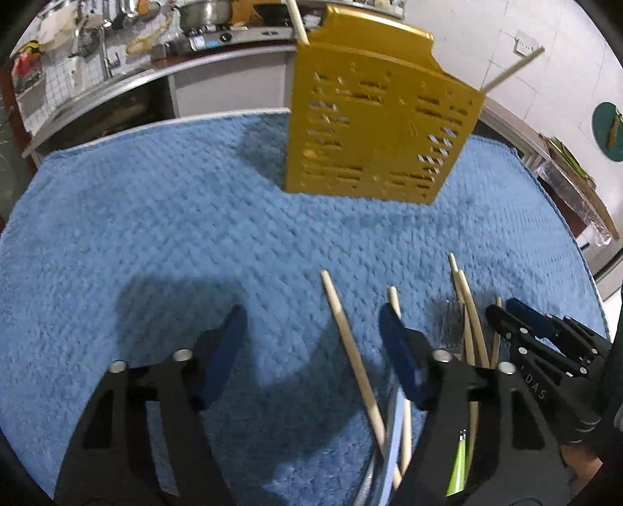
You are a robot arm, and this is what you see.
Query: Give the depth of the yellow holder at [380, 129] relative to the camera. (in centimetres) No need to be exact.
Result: 16 cm
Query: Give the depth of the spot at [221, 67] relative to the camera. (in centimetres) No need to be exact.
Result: 71 cm
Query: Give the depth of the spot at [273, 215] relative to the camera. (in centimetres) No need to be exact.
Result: 19 cm
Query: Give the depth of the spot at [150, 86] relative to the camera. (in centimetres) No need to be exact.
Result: 60 cm
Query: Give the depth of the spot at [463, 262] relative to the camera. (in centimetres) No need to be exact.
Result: 19 cm
